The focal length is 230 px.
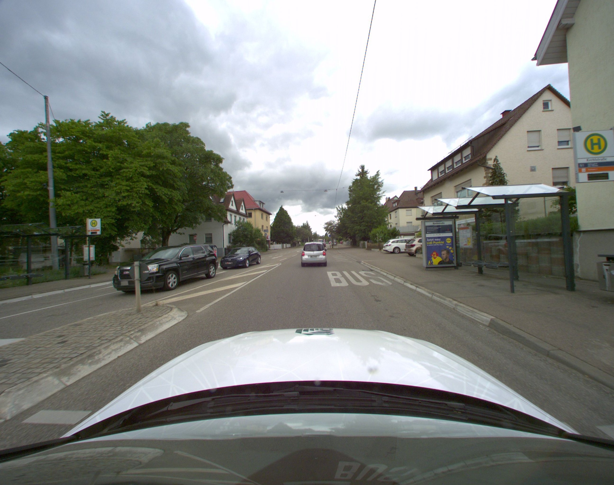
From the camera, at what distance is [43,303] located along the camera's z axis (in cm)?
744

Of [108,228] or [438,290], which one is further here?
[108,228]

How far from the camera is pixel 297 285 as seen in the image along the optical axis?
27.1 ft

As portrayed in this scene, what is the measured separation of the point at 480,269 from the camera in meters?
8.50

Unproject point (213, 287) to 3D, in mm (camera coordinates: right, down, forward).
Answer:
(-3546, 1646, 8347)

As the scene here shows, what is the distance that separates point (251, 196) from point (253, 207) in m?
7.12

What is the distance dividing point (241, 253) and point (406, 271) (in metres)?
11.0

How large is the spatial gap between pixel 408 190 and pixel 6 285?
60.0 metres

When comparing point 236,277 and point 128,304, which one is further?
point 236,277

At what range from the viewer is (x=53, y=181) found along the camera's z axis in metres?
14.7

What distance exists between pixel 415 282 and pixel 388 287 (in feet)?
2.89

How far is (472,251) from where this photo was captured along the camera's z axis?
13.8 meters

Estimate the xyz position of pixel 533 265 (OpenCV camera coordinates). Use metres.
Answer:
(7.81, 0.85, 8.09)

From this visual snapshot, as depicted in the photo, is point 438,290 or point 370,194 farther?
point 370,194

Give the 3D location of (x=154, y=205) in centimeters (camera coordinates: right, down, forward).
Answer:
(-1342, -302, 1969)

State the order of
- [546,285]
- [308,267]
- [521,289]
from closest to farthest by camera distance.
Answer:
[521,289]
[546,285]
[308,267]

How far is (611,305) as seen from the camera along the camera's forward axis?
13.9ft

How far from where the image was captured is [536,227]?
781 centimetres

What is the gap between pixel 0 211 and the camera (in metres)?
21.4

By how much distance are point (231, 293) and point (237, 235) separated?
97.1 ft

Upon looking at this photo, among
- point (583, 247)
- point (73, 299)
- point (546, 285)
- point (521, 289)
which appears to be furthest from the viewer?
point (73, 299)

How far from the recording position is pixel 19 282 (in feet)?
36.4

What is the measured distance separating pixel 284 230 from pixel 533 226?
58916mm
